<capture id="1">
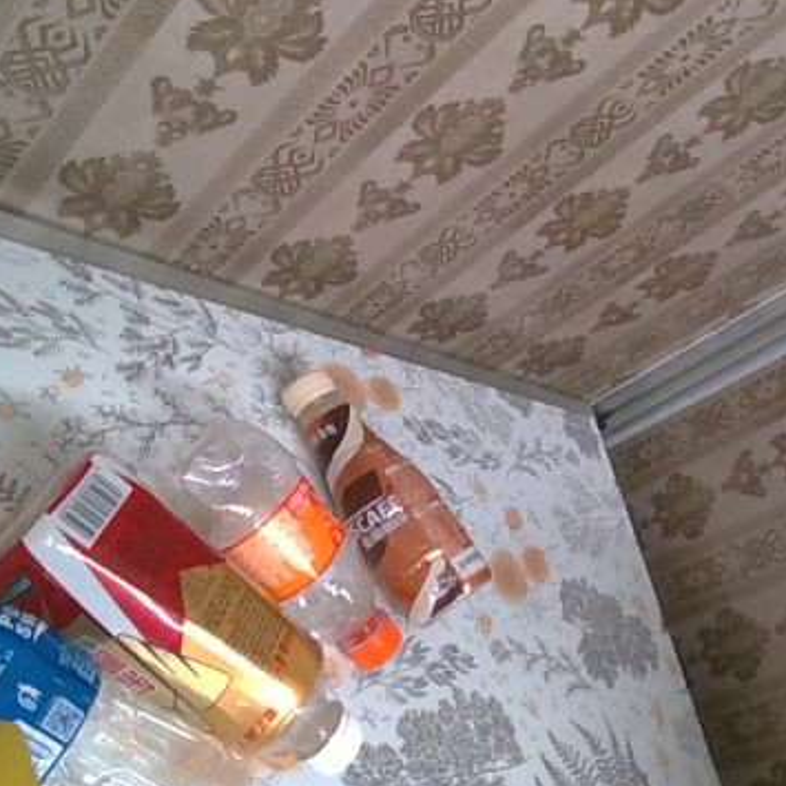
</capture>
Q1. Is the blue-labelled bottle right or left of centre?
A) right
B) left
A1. B

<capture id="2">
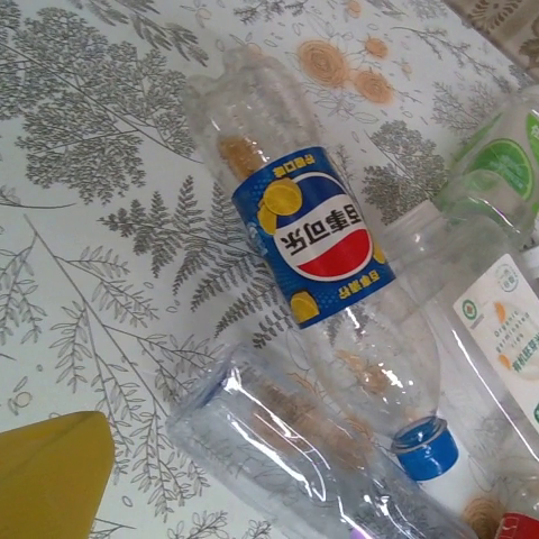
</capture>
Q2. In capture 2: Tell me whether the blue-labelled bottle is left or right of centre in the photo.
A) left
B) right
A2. B

